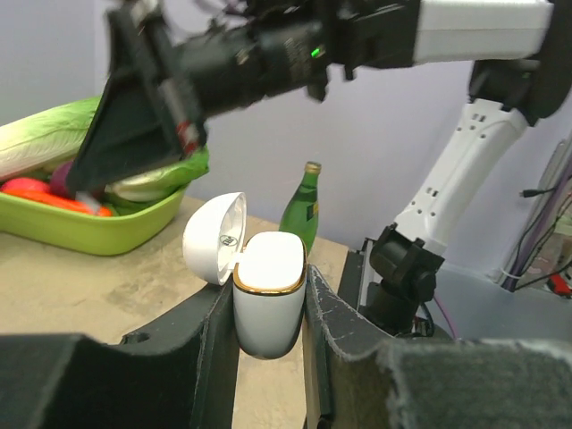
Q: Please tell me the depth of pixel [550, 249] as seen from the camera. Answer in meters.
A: Looks like 0.702 m.
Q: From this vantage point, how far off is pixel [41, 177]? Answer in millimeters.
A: Approximately 580 mm.
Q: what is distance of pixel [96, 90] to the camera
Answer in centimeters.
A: It's roughly 85.5 cm from the lens.
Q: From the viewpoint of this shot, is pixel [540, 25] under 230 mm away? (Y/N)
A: N.
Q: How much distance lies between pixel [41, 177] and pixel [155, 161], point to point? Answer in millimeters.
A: Looks like 474 mm.
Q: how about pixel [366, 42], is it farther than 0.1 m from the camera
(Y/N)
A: Y.
